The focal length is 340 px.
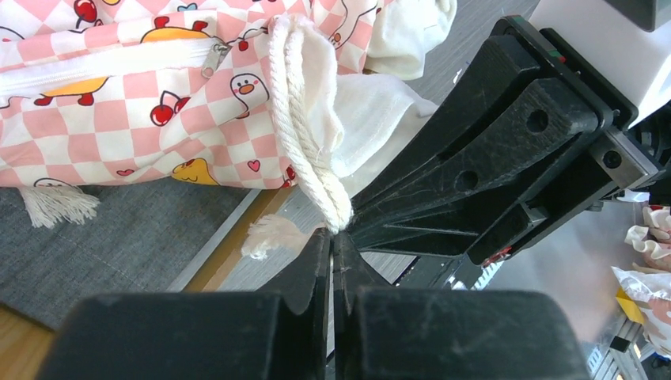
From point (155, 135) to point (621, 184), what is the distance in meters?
0.218

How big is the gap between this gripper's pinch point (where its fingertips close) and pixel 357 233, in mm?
15

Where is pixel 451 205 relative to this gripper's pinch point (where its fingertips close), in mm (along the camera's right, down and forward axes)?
(58, -12, 13)

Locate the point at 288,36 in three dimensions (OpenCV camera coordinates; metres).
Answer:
(-0.020, -0.067, 0.148)

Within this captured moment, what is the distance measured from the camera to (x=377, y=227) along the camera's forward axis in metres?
0.160

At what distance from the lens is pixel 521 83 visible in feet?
0.401

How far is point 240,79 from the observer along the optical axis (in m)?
0.194

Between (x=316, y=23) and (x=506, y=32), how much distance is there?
0.496 feet

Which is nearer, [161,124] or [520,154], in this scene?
[520,154]

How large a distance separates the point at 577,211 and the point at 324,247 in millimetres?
107

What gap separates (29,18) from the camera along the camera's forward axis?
0.179 meters

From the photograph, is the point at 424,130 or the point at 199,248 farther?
the point at 199,248

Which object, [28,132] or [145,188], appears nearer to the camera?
[28,132]

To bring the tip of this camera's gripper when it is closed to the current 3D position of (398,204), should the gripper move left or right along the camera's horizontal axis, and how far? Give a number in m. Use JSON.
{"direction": "right", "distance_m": 0.030}

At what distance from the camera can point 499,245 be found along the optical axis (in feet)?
0.527

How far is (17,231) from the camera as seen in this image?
0.218 m

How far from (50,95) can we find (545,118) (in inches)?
8.94

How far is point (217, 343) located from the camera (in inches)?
1.21

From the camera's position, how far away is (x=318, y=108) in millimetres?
147

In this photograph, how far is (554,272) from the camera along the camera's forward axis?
24.04 inches

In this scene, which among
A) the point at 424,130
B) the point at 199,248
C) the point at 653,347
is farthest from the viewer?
the point at 653,347

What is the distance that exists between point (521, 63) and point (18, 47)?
0.763ft

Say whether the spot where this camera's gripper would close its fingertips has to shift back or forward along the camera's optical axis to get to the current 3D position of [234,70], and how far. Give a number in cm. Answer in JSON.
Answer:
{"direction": "forward", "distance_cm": 4.4}

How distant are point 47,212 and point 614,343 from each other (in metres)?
0.988

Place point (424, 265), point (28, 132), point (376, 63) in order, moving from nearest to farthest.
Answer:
1. point (28, 132)
2. point (376, 63)
3. point (424, 265)

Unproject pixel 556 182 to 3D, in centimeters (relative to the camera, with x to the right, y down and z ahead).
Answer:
(9.3, -0.4, 14.3)

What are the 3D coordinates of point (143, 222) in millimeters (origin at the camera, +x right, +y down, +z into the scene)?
(-144, 23, 256)
